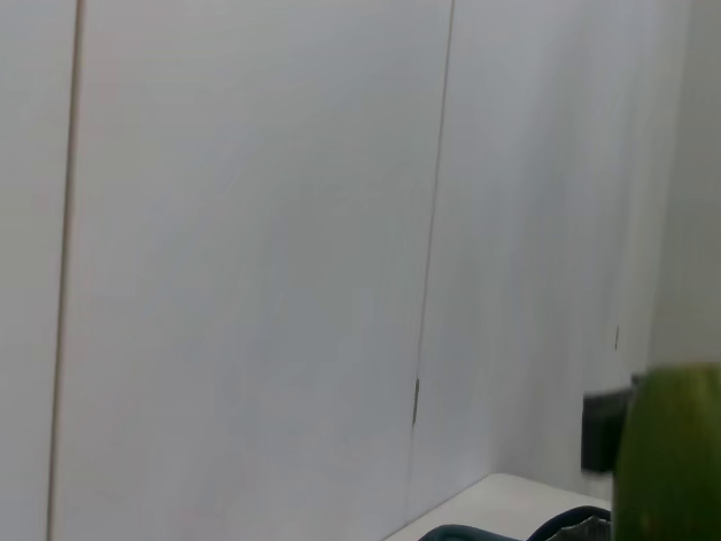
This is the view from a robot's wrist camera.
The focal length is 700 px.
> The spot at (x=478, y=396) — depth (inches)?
The depth is 30.9 in.
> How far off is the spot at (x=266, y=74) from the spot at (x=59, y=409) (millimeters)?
roughly 232 mm
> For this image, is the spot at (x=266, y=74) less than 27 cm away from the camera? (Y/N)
N
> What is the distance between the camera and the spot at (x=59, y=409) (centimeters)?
34.1 cm.
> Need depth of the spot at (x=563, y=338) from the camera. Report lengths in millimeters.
Roughly 1017 mm.
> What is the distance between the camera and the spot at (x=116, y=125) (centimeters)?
Around 35.1 cm.
